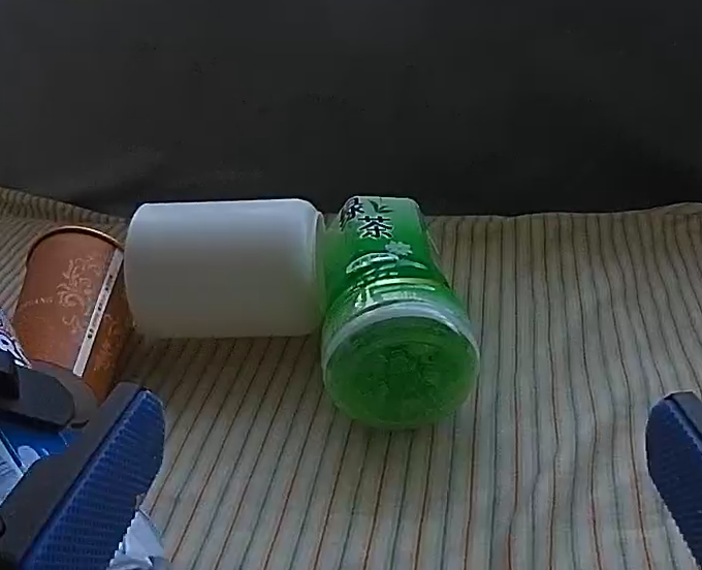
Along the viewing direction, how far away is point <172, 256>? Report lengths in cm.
31 cm
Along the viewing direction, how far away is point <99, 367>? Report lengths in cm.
29 cm
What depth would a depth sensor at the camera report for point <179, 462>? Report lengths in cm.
27 cm
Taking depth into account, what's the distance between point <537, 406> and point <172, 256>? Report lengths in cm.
19 cm
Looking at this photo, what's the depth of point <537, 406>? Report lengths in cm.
28 cm
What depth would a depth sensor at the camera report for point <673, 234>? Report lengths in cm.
37 cm
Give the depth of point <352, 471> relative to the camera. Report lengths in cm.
26 cm
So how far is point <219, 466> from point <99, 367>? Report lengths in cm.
8 cm
